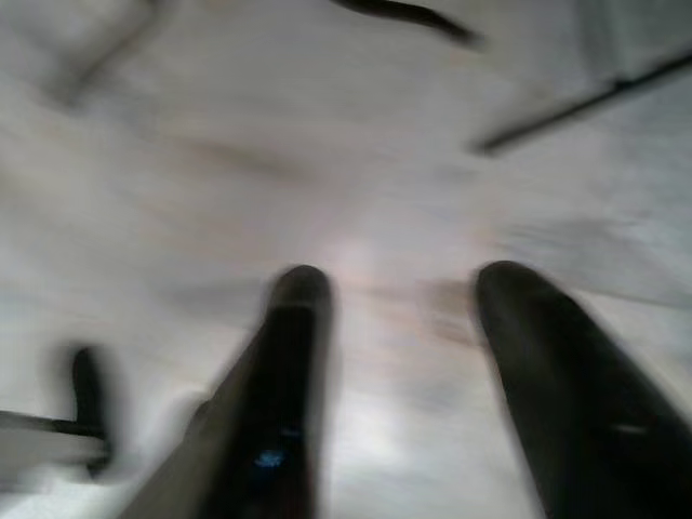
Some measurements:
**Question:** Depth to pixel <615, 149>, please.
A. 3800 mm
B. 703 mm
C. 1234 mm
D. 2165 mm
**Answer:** B. 703 mm

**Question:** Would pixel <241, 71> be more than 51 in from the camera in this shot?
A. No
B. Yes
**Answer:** A. No

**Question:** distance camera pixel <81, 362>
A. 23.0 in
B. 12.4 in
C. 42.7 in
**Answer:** A. 23.0 in

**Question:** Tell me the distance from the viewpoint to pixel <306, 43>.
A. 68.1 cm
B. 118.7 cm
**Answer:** A. 68.1 cm

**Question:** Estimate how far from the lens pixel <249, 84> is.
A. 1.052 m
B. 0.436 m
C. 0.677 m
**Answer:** C. 0.677 m

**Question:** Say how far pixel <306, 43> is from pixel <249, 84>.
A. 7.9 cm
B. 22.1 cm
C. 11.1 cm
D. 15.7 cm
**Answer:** C. 11.1 cm

